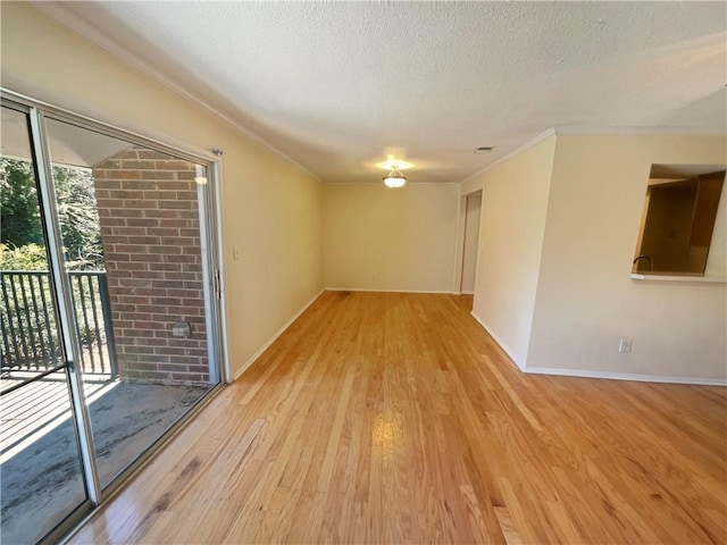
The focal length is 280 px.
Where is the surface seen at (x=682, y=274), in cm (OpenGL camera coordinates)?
(294, -2, -262)

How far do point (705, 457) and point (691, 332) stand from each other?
4.26 ft

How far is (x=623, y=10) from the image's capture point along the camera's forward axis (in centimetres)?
108

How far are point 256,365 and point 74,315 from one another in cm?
175

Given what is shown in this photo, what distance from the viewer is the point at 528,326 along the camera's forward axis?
2.79 meters

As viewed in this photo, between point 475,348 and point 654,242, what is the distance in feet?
9.37

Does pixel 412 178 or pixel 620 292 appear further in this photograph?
pixel 412 178

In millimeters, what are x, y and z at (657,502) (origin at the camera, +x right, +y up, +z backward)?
(1534, -1201, -1483)

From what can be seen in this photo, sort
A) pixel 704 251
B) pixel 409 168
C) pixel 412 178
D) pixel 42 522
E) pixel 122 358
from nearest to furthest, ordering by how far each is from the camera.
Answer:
pixel 42 522
pixel 122 358
pixel 704 251
pixel 409 168
pixel 412 178

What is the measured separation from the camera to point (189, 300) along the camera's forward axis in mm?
2371

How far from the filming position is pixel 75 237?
4.98 ft

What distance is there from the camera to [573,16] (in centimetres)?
111

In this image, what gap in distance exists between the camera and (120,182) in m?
1.99

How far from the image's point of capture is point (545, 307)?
2691 mm

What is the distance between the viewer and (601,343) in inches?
106

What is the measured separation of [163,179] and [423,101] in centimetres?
200

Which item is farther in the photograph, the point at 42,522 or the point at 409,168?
the point at 409,168

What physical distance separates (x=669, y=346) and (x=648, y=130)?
194cm

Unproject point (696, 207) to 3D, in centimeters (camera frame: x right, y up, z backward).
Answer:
(325, 64, -277)

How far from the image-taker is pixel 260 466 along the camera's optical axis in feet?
5.50

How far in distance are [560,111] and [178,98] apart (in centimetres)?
259

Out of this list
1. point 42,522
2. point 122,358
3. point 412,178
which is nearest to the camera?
point 42,522

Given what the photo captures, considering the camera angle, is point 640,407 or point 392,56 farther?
point 640,407
